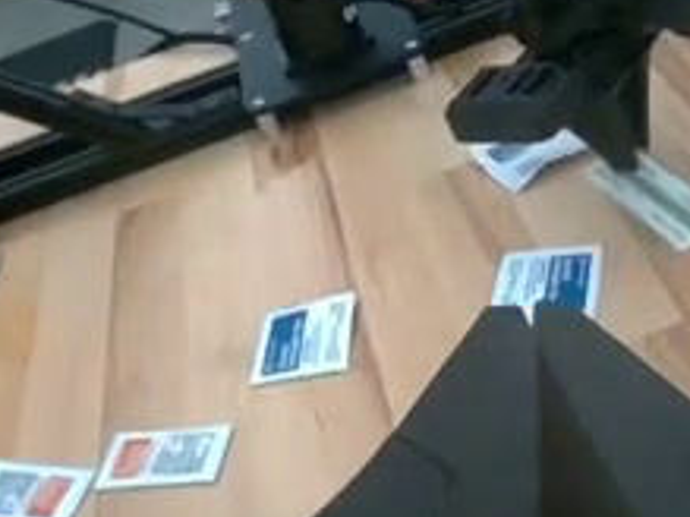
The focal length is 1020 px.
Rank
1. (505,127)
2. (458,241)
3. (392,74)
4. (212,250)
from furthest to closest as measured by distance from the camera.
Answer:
(392,74)
(212,250)
(458,241)
(505,127)

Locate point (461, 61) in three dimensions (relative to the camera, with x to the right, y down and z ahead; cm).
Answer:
(7.9, -13.2, 66.9)

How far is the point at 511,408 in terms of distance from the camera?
3.11 inches

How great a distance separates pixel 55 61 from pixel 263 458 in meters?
2.894

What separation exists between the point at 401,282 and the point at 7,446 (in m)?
0.210

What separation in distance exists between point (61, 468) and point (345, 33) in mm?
332

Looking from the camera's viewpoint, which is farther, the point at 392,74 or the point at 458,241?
the point at 392,74

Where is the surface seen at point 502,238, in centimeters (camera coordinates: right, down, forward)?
(8.2, -1.1, 51.9)

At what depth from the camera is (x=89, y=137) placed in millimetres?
681

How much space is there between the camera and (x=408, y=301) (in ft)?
1.660

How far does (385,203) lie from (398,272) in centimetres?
6.3

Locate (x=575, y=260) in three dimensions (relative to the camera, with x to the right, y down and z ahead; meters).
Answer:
(0.112, 0.000, 0.487)

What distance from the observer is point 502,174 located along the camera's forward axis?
0.557 metres

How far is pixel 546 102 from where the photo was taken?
1.409 ft

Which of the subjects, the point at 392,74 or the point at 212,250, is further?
the point at 392,74

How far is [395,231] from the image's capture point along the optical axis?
554mm

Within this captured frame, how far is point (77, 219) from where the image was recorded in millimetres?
680

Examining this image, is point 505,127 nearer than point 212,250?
Yes

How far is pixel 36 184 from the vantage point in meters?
0.697

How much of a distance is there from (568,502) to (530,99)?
0.366 metres

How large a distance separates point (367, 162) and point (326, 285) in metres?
0.108

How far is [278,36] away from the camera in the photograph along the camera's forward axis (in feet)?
2.390

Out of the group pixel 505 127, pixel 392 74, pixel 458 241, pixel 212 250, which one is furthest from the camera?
pixel 392 74
